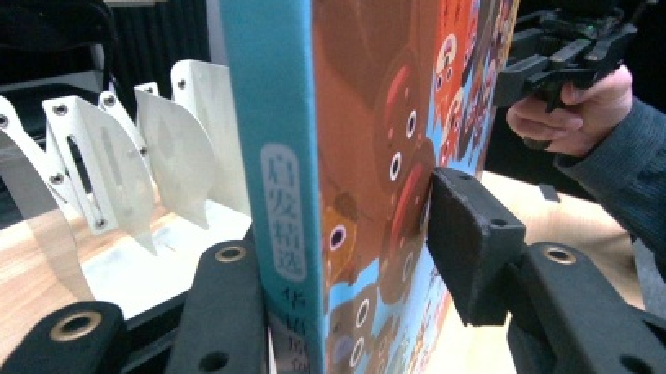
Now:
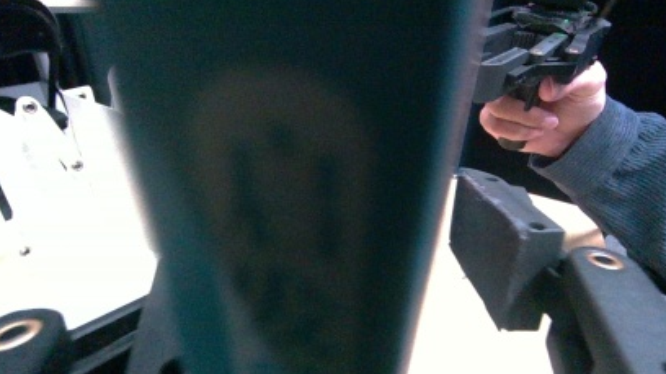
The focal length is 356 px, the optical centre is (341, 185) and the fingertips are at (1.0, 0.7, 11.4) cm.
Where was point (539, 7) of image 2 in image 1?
[566, 13]
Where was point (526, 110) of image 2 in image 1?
[548, 112]
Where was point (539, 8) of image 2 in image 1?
[565, 14]
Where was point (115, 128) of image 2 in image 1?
[176, 120]
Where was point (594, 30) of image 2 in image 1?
[618, 36]
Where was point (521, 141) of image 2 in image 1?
[545, 141]
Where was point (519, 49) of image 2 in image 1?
[540, 56]
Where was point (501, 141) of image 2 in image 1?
[526, 140]
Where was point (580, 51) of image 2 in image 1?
[600, 58]
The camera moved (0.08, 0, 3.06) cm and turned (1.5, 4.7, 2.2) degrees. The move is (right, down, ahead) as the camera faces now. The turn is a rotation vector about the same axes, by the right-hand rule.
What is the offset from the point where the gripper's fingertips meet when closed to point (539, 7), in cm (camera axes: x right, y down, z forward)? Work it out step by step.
Same point in image 1: (566, 13)
Lens distortion: small
With the camera's turn undone = (566, 13) rotated by (-1.5, -4.7, -2.2) degrees = (519, 24)
Disparity in x = 519 - 539 = -20 px
Pixels from centre = 519 - 341 = 178 px
Depth = (focal length * move right - pixels from centre * move ahead) / disparity = (356 * 0.08 - 178 * 3.06) / (-20) = (28.48 - 544.68) / (-20) = -516.2 / (-20) = 25.8 cm
Right of the camera ≈ 14.5 cm
Down from the camera ≈ -13.1 cm
Offset = (right, down, depth) - fingertips = (14.5, -13.1, 25.8) - (1.0, 0.7, 11.4) = (13.5, -13.8, 14.4) cm
Would closing now pinch that exact spot? no
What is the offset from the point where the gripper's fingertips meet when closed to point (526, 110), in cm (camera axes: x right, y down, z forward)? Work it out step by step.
Same point in image 1: (548, 112)
Lens distortion: small
With the camera's turn undone = (548, 112) rotated by (-1.5, -4.7, -2.2) degrees = (507, 118)
Disparity in x = 507 - 526 = -19 px
Pixels from centre = 507 - 341 = 166 px
Depth = (focal length * move right - pixels from centre * move ahead) / disparity = (356 * 0.08 - 166 * 3.06) / (-19) = (28.48 - 507.96) / (-19) = -479.48 / (-19) = 25.2 cm
Right of the camera ≈ 13.2 cm
Down from the camera ≈ -5.4 cm
Offset = (right, down, depth) - fingertips = (13.2, -5.4, 25.2) - (1.0, 0.7, 11.4) = (12.2, -6.1, 13.8) cm
Would closing now pinch that exact spot? no
